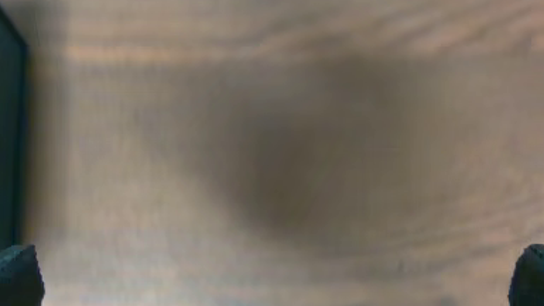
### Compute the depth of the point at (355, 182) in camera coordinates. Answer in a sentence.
Seen from the camera, the point at (355, 182) lies at a depth of 33 cm.

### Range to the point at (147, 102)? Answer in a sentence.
The range from the camera to the point at (147, 102) is 33 cm.

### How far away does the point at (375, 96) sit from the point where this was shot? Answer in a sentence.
The distance between the lens and the point at (375, 96) is 35 cm.

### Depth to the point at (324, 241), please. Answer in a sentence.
The range from the camera to the point at (324, 241) is 31 cm.

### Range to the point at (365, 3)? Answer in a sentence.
The point at (365, 3) appears at a camera distance of 38 cm.

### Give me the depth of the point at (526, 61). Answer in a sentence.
The point at (526, 61) lies at roughly 37 cm from the camera.

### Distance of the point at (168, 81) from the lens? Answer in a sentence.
The image puts the point at (168, 81) at a depth of 34 cm.

